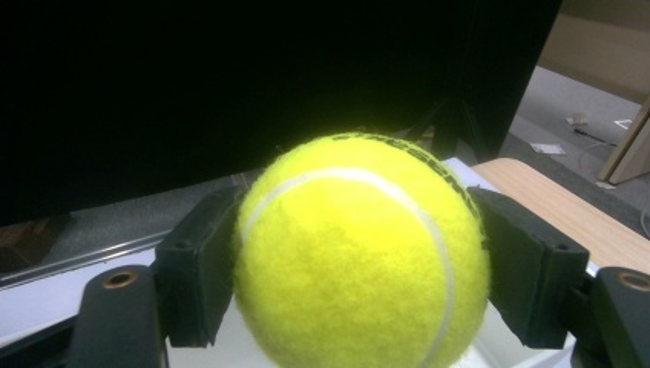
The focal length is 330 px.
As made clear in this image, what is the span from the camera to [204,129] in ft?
3.459

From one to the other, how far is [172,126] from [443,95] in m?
1.001

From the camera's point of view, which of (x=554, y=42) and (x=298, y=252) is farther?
(x=554, y=42)

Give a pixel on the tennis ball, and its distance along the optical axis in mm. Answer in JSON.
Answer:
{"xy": [361, 255], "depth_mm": 64}

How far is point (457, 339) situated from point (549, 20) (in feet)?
4.021

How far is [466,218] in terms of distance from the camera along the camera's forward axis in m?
0.073

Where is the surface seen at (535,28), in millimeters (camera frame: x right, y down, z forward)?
(646, -475, 1010)

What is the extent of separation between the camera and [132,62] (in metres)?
0.850

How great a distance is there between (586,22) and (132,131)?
1740 millimetres

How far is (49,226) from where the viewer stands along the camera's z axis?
1.190 m

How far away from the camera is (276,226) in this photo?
0.232 feet

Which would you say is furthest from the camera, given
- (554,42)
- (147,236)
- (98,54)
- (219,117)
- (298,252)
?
(554,42)

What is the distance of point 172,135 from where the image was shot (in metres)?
1.028

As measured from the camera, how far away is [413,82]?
1.215 meters

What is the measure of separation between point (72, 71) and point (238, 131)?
45.4 cm

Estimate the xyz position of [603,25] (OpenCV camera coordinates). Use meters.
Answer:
(1.089, -0.618, 1.294)

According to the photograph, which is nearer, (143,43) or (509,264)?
(509,264)

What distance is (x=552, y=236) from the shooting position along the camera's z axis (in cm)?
6.7
